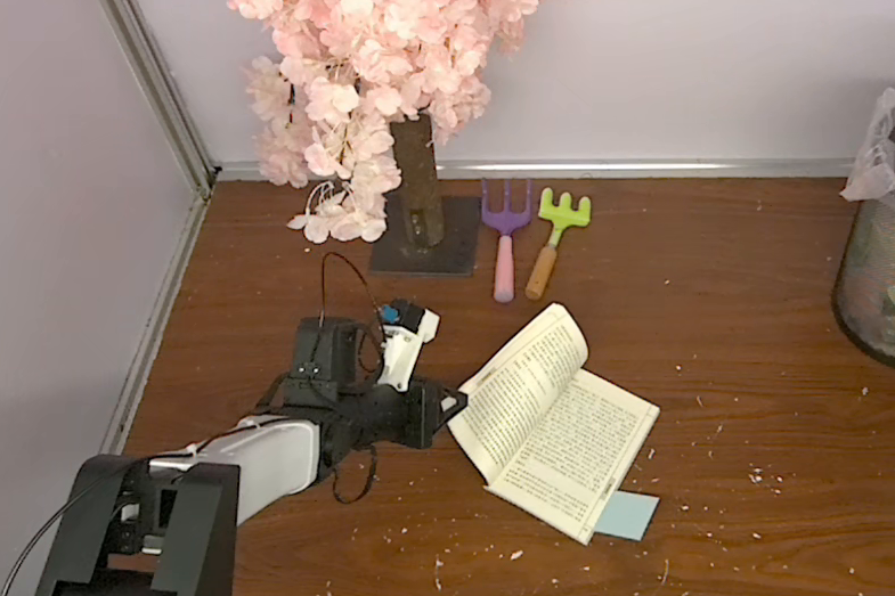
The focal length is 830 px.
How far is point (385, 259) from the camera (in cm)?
113.7
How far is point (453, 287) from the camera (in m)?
1.104
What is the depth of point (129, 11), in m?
1.038
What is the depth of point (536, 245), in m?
1.137
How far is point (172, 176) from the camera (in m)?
1.238
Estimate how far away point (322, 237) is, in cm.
79.0
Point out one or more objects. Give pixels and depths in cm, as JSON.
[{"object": "dark blue book", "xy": [550, 440], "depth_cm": 94.9}, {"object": "green garden rake toy", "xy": [560, 214], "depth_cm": 118.2}, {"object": "dark square tree base", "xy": [455, 252], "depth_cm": 114.6}, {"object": "blue sticky note", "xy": [633, 514], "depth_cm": 88.8}, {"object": "purple garden fork toy", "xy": [505, 222], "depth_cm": 117.6}]
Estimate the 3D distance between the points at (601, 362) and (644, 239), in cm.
22.0
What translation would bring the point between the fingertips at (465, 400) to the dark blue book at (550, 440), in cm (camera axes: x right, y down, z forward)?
9.5, 5.0, 2.0
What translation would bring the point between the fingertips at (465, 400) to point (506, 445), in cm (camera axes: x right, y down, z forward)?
4.7, 4.5, -2.2
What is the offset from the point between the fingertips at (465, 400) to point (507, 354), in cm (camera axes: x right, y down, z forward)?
4.7, -4.9, 1.6
